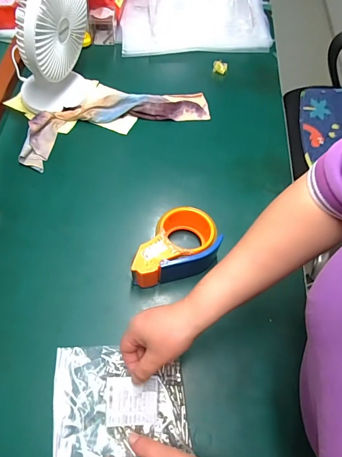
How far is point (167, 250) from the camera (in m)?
0.472
